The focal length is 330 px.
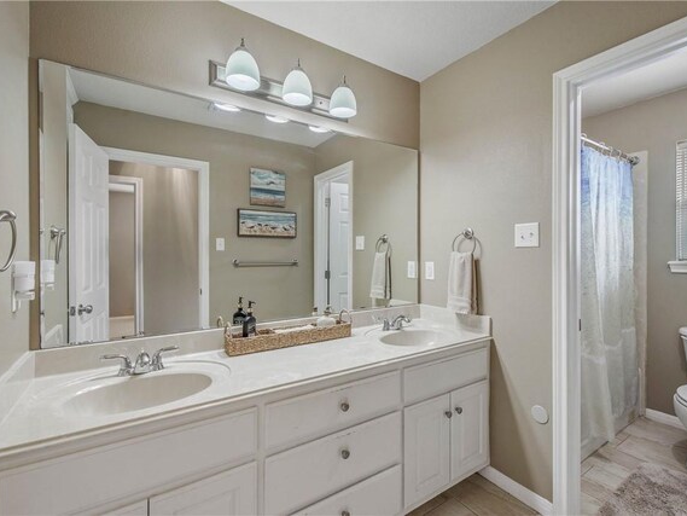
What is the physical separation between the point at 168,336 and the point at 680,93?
11.6 feet

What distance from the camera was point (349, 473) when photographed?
1294 millimetres

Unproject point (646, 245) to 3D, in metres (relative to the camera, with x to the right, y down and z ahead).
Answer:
(2.28, -0.09, 2.41)

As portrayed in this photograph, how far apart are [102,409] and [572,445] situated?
1.94 metres

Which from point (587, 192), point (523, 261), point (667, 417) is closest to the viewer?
point (523, 261)

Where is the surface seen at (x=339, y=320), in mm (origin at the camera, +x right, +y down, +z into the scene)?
(-17, 359, 1908)

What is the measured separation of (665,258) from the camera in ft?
7.64

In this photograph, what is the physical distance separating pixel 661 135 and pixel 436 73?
1.75m

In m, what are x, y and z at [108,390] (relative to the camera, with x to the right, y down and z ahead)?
(-0.82, 0.46, 1.19)

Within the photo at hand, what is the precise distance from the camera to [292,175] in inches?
72.6

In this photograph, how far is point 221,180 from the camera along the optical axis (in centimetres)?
166

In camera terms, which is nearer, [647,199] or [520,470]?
[520,470]

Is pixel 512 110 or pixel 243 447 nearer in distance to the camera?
pixel 243 447

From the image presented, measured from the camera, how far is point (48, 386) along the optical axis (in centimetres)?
116

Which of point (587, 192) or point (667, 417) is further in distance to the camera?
point (667, 417)

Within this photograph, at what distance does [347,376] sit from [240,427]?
16.2 inches

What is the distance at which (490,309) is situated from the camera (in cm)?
183

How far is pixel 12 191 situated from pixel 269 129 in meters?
1.06

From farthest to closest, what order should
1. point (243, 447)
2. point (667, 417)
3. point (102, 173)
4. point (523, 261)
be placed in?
point (667, 417), point (523, 261), point (102, 173), point (243, 447)

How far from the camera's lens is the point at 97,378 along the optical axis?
1218mm

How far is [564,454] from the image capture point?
4.89 ft

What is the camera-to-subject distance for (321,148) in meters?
1.92

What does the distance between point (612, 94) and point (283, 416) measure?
9.82 feet
